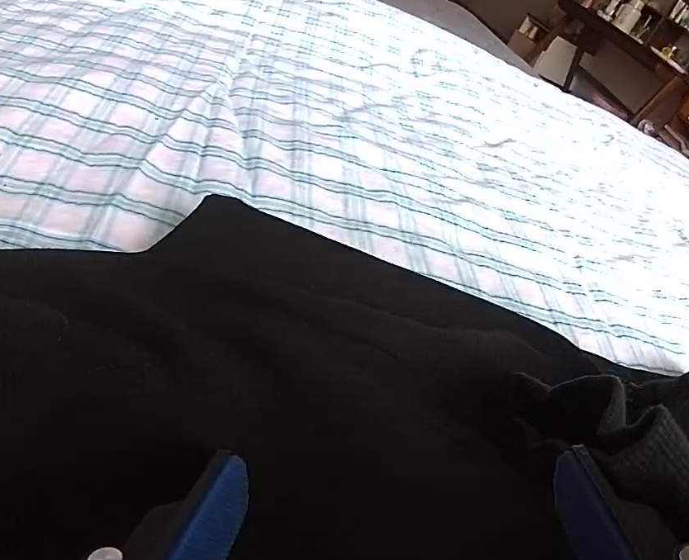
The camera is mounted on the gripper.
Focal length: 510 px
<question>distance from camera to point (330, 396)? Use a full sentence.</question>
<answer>The z-distance from the camera to point (330, 396) is 5.9 inches.</answer>
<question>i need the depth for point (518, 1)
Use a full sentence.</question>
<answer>Seen from the camera, point (518, 1) lies at a depth of 146.8 inches.</answer>
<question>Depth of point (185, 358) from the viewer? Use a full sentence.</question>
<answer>The depth at point (185, 358) is 5.6 inches.</answer>
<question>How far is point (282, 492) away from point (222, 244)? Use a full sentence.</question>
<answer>The actual distance between point (282, 492) and point (222, 244) is close to 3.7 inches.</answer>
